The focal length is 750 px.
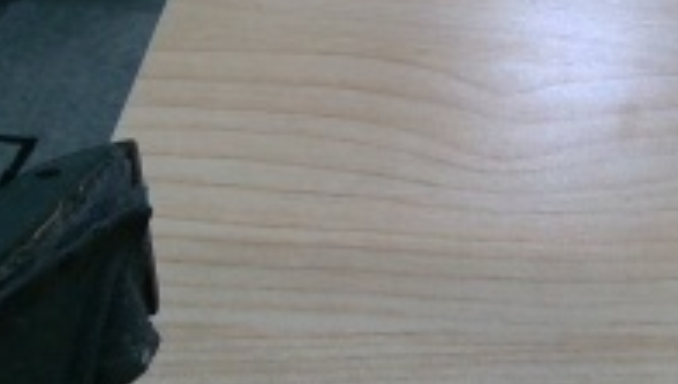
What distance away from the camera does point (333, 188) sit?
0.548ft

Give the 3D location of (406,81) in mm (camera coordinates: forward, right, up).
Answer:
(194, 18, 29)

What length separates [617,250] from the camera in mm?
156

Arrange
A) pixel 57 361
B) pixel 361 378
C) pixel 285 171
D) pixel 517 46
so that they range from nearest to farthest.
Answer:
pixel 57 361, pixel 361 378, pixel 285 171, pixel 517 46

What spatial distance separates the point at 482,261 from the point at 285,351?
0.144ft

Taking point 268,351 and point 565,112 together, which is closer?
point 268,351

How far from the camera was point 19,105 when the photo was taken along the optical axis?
1.24 metres

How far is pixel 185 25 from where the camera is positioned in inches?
8.22

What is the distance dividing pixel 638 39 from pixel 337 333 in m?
0.13

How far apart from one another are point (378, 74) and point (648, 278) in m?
0.09

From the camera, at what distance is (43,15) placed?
1411 millimetres

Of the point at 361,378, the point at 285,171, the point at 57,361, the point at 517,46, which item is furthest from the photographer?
the point at 517,46

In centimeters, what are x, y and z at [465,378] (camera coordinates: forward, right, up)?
(13.5, 2.3, -3.4)

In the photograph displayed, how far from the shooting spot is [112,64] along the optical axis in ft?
4.34

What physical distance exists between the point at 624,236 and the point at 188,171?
97 mm

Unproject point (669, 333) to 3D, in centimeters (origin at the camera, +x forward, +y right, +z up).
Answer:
(14.1, 6.5, -2.8)

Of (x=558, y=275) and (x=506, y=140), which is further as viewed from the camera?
(x=506, y=140)

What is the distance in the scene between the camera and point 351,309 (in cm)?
14.5

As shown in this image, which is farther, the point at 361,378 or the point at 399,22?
the point at 399,22

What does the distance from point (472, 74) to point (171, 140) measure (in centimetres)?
7.8

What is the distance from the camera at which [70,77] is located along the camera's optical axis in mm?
1291

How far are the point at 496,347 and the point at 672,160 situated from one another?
0.07 metres

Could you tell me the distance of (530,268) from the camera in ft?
0.50
